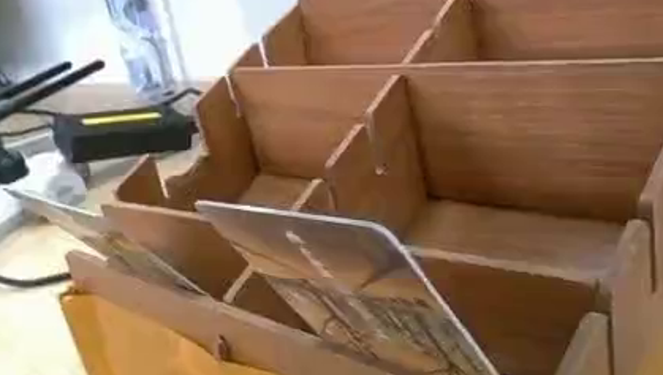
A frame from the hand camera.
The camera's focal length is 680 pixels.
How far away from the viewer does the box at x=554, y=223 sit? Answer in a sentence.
It's roughly 21.9 cm from the lens.
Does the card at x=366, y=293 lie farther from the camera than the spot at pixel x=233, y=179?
no
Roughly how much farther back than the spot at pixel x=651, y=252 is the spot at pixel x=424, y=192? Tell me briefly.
10.7 cm farther.
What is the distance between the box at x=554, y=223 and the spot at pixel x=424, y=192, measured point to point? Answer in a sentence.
My estimate is 5.0 cm.
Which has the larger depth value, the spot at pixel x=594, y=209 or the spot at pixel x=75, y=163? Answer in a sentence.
The spot at pixel x=75, y=163, it's more distant.
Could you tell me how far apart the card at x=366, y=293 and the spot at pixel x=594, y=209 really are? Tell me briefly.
Roughly 12.0 cm.
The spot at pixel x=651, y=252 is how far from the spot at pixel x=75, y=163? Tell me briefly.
Around 51.3 cm, point to point.
